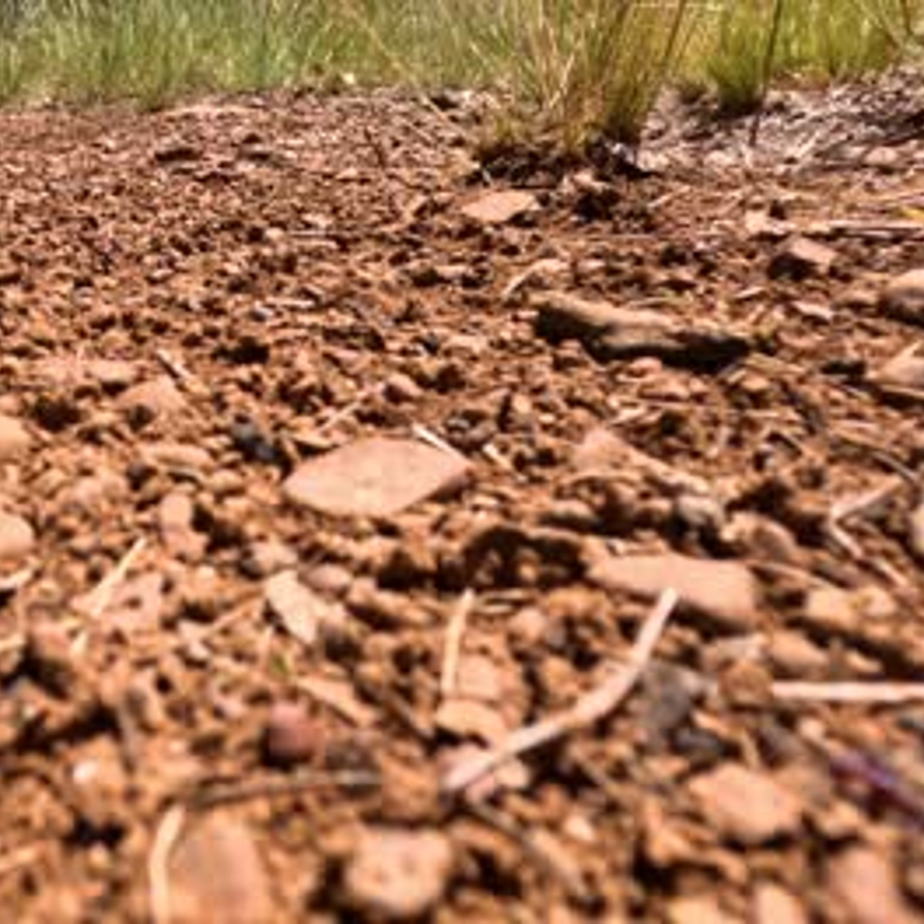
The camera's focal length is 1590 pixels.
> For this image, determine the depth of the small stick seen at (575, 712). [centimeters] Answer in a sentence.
In camera coordinates, the small stick seen at (575, 712) has a depth of 30.7 cm.
